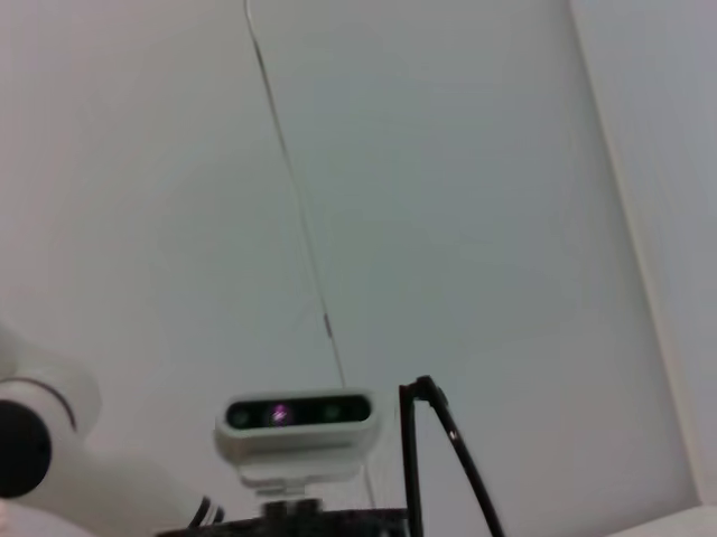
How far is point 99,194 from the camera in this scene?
0.754m

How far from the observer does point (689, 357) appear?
2.731 ft

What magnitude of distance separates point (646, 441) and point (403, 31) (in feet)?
1.956

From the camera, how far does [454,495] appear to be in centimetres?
81.3

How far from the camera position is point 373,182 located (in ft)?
2.688

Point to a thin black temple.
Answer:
(465, 455)

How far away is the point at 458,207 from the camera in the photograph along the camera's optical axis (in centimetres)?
84.0

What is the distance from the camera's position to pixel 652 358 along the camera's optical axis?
34.55 inches

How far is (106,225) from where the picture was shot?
754 mm

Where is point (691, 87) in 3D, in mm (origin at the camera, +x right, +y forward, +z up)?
(348, 732, 195)

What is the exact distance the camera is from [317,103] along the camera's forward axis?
81.0 centimetres

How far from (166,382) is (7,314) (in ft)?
0.589

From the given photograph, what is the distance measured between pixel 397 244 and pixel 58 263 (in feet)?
1.246

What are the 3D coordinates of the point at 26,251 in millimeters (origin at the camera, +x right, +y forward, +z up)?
(-365, 736, 21)

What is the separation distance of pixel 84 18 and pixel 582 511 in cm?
81.8
